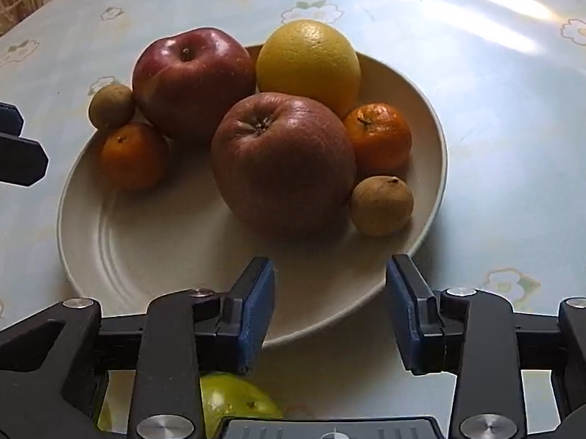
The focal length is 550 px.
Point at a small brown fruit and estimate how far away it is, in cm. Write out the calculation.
Location: (383, 201)
Endpoints: (350, 206), (413, 206)
Size in pixels = 413 - 350 = 63 px
Actual size ~ 2.8 cm
Depth = focal length * actual size / size in pixels = 550 * 2.8 / 63 = 24.4 cm
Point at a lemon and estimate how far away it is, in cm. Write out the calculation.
Location: (306, 58)
Endpoints: (262, 47), (360, 79)
Size in pixels = sqrt((360 - 262)**2 + (79 - 47)**2) = 103 px
Actual size ~ 5.4 cm
Depth = focal length * actual size / size in pixels = 550 * 5.4 / 103 = 28.8 cm
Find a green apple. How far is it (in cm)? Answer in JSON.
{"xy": [228, 396], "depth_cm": 16.5}
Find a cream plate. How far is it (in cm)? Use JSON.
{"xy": [126, 247], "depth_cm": 26.6}
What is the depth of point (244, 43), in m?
0.390
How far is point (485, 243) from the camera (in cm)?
24.0
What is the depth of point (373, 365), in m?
0.208
